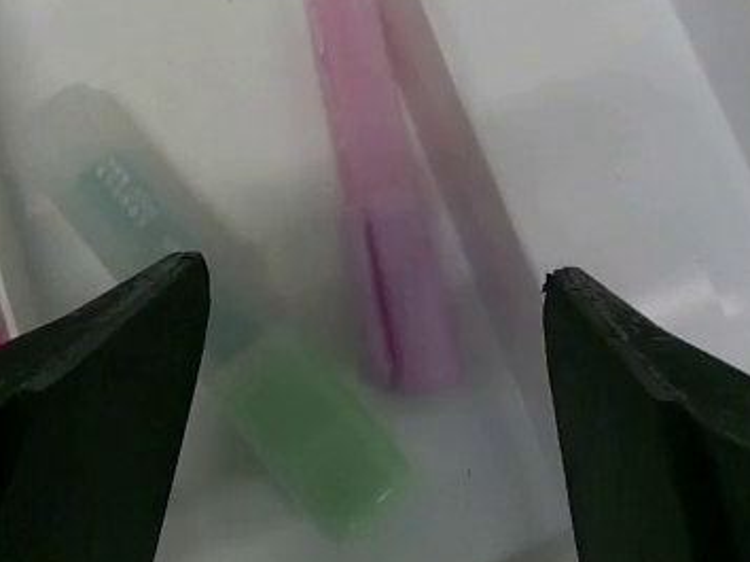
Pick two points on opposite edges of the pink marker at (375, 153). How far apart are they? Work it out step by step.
True span ~ 1.9 cm
Endpoints: (337, 161), (411, 147)
Span in the image = sqrt((411 - 337)**2 + (161 - 147)**2) = 75 px
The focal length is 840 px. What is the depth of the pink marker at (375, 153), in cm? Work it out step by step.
Distance from the camera = focal length * true span / span in the image = 840 * 1.9 / 75 = 21.3 cm
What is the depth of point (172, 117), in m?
0.20
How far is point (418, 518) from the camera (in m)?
0.19
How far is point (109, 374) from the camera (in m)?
0.10
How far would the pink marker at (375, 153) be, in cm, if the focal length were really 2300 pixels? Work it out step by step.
Distance from the camera = focal length * true span / span in the image = 2300 * 1.9 / 75 = 58.3 cm
